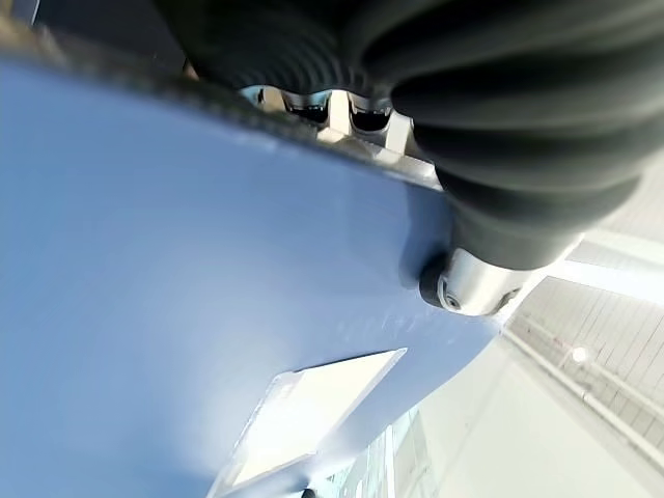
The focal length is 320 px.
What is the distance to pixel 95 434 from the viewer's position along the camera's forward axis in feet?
0.355

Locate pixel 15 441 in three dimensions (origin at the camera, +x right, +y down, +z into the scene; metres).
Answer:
(-0.095, 0.051, 0.093)

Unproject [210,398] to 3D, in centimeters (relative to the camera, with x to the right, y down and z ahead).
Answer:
(-4.8, 4.9, 12.0)

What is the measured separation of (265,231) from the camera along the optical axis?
3.17 inches

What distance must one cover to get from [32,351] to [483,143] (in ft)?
0.350

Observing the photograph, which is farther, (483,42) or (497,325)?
(497,325)

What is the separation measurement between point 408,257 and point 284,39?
0.228ft

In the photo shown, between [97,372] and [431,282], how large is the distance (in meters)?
0.103

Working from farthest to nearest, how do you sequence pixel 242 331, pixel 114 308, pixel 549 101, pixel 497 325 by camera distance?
1. pixel 497 325
2. pixel 242 331
3. pixel 114 308
4. pixel 549 101

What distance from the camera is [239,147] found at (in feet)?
0.213

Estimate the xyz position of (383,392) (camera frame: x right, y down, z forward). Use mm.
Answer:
(24, 69, 179)

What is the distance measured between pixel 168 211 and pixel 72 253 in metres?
0.020

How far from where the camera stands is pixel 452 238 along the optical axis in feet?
0.288

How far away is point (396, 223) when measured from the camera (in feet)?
0.309

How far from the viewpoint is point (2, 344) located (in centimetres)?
7.2

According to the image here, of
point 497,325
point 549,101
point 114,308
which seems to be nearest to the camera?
point 549,101

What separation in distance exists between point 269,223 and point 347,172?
2.3 cm

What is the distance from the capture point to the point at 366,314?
12.0cm

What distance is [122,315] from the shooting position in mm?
81

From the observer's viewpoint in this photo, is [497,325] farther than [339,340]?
Yes

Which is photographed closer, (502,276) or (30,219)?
(30,219)

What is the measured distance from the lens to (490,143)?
0.172ft

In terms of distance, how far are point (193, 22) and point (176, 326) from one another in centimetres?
7.1
